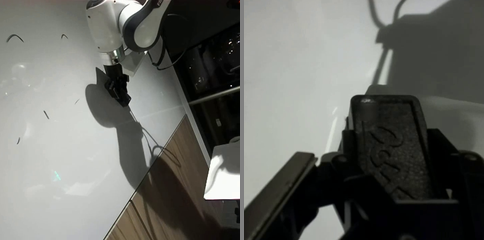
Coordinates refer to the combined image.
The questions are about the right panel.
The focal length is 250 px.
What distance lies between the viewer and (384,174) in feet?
0.465

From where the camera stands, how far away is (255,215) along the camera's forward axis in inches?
3.28

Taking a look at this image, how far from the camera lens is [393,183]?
13.9cm

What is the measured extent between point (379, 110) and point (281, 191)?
0.301 ft

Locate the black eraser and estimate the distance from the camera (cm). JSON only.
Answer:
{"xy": [399, 171], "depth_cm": 14.4}

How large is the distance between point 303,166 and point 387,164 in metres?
0.053

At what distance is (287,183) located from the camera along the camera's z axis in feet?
0.328

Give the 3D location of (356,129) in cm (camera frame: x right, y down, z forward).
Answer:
(-0.5, 0.6, 15.8)

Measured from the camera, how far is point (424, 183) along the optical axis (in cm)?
14.1

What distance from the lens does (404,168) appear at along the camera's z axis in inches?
5.71

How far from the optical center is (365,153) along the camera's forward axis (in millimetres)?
148

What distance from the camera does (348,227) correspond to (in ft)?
0.346

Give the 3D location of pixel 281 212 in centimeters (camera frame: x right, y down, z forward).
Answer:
(-2.9, 3.2, 8.6)

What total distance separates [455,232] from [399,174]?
5.9 cm

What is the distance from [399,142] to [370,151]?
0.019 m
